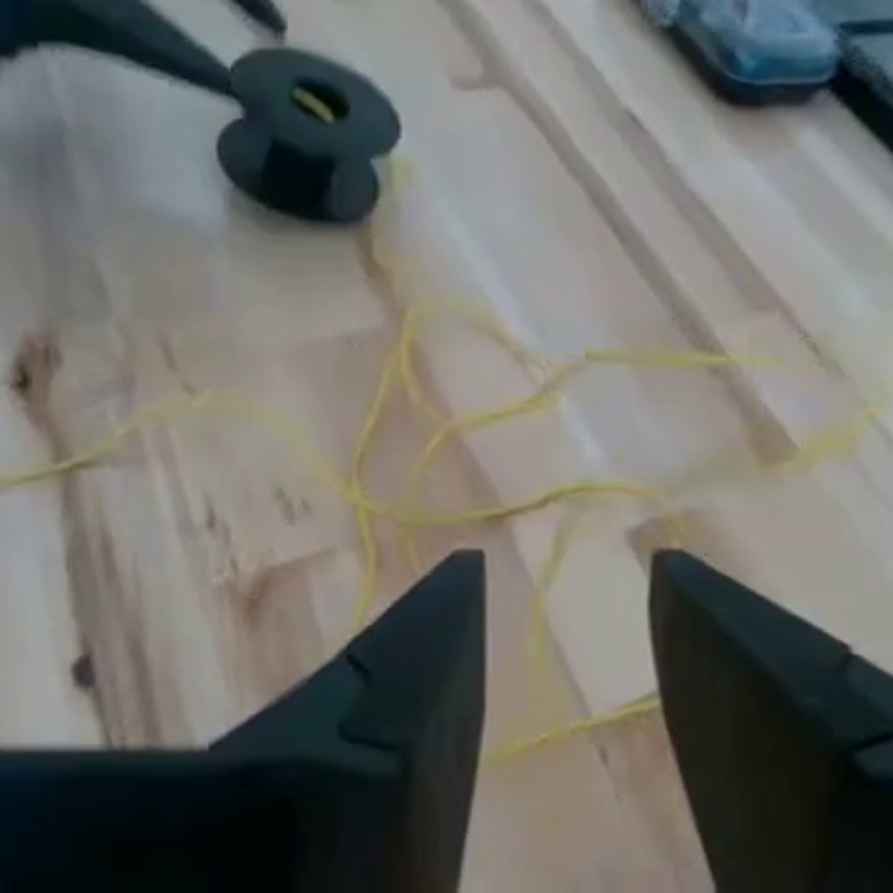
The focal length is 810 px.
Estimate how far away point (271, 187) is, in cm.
32.8
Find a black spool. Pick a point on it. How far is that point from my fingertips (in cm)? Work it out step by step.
Where the fingertips would meet: pixel (581, 585), depth ≈ 10.9 cm
Black spool: pixel (298, 157), depth ≈ 31.3 cm
Forward = object depth - fingertip depth = 31.3 - 10.9 = 20.4 cm
Right of the fingertips ≈ -9.0 cm
Down from the fingertips ≈ -13.2 cm
Total distance = sqrt(forward^2 + right^2 + down^2) = sqrt(20.4^2 + (-9.0)^2 + (-13.2)^2) = 25.9 cm
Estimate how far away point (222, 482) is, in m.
0.266
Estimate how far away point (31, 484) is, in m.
0.253
